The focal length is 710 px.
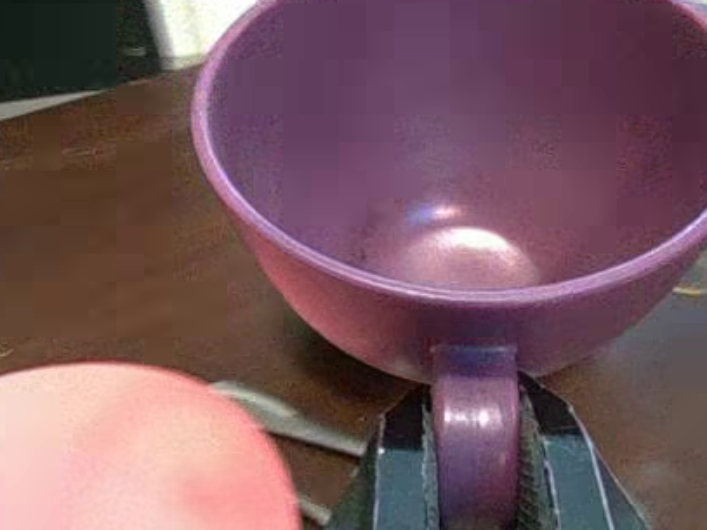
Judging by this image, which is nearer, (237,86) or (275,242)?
(275,242)

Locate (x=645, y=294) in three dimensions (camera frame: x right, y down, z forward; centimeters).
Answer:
(3.9, 0.4, 9.2)

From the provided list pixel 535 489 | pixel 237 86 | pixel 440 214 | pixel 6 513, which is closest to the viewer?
pixel 535 489

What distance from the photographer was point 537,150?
0.162 m

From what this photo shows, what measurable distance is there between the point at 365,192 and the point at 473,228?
0.028m

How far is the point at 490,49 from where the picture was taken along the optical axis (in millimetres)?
153

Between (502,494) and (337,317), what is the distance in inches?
1.30

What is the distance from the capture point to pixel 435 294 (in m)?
0.085

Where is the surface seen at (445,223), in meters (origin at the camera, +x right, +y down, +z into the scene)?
(0.023, -0.010, 0.175)

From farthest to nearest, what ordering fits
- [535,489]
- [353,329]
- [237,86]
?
1. [237,86]
2. [353,329]
3. [535,489]

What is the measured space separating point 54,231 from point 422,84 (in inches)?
14.55

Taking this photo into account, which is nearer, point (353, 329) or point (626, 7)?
point (353, 329)

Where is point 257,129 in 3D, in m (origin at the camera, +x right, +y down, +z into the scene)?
(-0.017, -0.024, 0.130)

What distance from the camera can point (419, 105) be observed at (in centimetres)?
16.4

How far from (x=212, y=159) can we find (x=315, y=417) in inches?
8.24

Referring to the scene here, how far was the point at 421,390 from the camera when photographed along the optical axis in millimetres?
99

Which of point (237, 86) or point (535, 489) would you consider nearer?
point (535, 489)

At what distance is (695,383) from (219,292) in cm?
24.3

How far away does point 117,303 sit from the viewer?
1.281ft

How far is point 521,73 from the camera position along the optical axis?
0.155m

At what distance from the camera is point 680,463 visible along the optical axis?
271 millimetres

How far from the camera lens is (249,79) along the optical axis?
12.5 cm

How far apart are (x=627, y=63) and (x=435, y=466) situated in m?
0.089
